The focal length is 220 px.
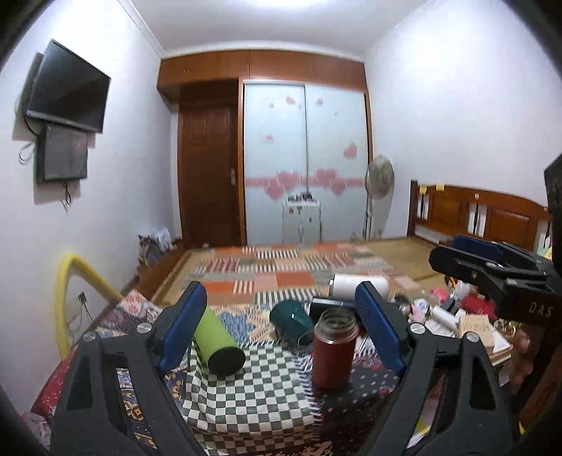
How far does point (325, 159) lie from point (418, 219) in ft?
4.050

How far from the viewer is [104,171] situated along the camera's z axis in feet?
3.880

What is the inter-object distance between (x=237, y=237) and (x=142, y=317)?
2425 millimetres

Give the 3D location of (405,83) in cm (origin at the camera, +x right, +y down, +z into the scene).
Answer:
(120.9, -138.8, 150.3)

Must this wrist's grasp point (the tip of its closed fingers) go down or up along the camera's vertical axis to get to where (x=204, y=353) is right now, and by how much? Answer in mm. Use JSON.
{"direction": "down", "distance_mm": 171}

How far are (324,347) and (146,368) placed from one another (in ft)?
0.793

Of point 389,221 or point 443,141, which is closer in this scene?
point 443,141

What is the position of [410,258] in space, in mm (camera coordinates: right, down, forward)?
(876, 223, 1265)

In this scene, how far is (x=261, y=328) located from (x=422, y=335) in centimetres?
42.1

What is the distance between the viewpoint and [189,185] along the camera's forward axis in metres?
2.788

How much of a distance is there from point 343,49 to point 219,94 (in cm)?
174.4

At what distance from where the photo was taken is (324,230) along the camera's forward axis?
2529 mm

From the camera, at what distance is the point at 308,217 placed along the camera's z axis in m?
2.063

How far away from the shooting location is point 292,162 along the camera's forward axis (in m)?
2.341

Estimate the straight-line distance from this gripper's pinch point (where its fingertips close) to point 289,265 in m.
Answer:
1.150

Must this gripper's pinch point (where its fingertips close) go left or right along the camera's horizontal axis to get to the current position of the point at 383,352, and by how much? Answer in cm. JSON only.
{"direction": "right", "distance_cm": 4.5}

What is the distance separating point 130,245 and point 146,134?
1.203m

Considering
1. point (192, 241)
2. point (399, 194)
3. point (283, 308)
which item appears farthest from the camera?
point (192, 241)

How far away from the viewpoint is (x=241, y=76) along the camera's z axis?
2009 mm

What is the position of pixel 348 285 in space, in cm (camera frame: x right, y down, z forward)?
(15.3, 13.4, 46.0)

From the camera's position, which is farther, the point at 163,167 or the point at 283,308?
the point at 163,167

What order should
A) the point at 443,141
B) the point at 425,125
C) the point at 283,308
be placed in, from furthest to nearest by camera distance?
the point at 425,125 > the point at 443,141 > the point at 283,308

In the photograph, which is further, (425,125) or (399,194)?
(399,194)

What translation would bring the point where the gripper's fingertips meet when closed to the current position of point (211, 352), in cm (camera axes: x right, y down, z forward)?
(-10.7, 16.0, 14.7)

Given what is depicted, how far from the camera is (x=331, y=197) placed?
2465 millimetres

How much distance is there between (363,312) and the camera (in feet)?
0.338

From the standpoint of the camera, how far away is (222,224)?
294.0 centimetres
